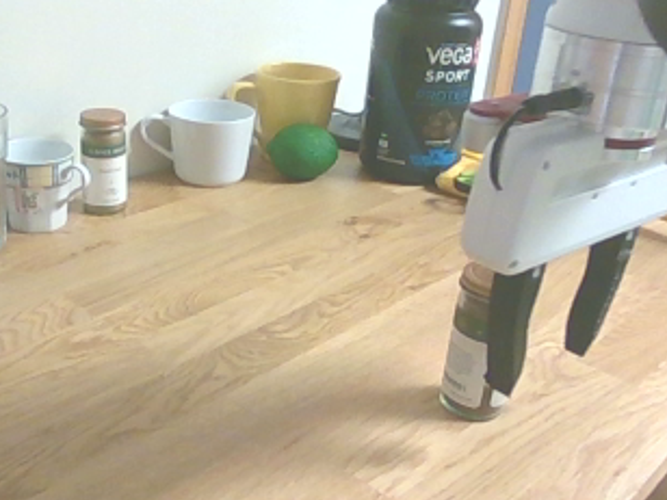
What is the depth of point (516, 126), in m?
0.441
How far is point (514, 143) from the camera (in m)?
0.444
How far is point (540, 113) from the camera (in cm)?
45.0
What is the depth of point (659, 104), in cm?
45.2
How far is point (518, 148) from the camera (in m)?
0.446
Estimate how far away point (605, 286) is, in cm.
56.5
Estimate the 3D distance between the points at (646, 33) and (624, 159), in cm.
8.8
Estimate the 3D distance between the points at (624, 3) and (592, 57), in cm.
3.1
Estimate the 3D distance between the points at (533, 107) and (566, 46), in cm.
5.2
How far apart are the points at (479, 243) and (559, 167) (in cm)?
5.8
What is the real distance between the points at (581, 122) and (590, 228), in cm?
6.8
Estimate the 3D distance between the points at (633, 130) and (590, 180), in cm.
3.5
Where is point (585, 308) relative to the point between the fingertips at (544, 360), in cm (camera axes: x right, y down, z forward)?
3.3, -3.4, 1.1
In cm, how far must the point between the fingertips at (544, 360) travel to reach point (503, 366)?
5.1
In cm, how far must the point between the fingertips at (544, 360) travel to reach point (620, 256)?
8.4
